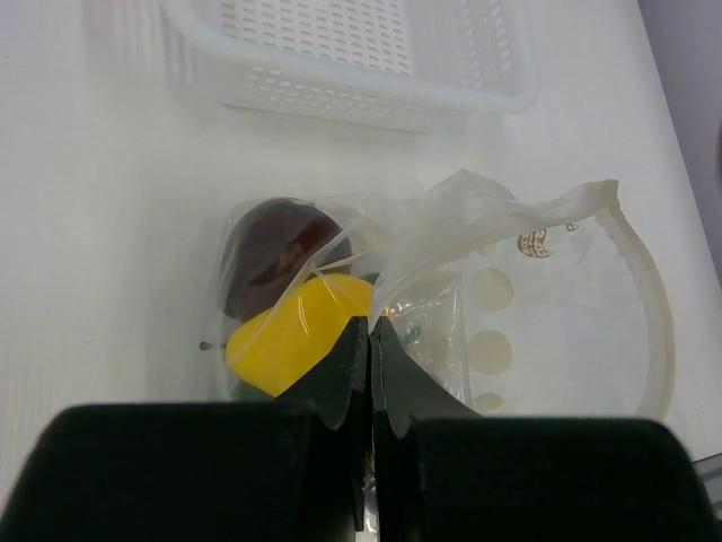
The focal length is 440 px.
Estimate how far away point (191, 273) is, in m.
0.290
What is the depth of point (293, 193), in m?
0.335
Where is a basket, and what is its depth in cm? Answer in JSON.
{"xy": [402, 64], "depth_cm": 40.9}
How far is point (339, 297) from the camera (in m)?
0.159
